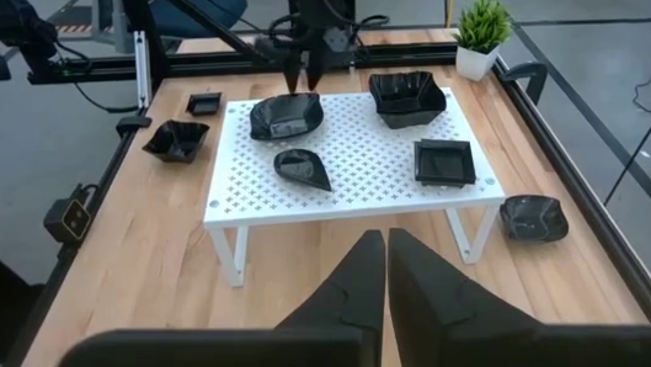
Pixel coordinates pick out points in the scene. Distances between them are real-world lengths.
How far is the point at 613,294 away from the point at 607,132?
6.251ft

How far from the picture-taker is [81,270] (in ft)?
1.768

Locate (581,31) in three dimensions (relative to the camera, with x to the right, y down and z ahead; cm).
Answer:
(188.5, -111.9, 277.4)

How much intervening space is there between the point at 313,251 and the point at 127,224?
0.275m

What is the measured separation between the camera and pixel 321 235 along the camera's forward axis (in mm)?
558

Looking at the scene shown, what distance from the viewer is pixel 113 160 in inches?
27.26

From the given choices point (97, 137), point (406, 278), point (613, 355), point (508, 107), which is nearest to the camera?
point (613, 355)

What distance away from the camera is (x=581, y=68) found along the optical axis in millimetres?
2422

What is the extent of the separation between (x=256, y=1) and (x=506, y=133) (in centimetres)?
262.1

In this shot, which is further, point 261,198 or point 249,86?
point 249,86

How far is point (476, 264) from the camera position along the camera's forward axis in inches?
20.17

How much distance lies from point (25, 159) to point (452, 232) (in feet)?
6.932

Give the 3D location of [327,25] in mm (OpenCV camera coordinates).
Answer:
(4, -220, 550)

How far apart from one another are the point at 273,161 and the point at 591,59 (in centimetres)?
284.9

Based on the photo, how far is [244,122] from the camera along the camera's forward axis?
0.523m

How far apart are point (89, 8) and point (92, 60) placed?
266.3 centimetres

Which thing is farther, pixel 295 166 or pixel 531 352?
pixel 295 166

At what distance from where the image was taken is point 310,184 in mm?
417

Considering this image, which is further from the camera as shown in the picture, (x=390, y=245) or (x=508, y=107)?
(x=508, y=107)

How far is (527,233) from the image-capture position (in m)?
0.510

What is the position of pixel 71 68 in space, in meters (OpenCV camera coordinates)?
(-0.547, -0.249, 0.885)

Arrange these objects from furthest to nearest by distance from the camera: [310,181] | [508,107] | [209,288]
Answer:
[508,107], [209,288], [310,181]

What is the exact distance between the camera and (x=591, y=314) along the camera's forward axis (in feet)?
1.486
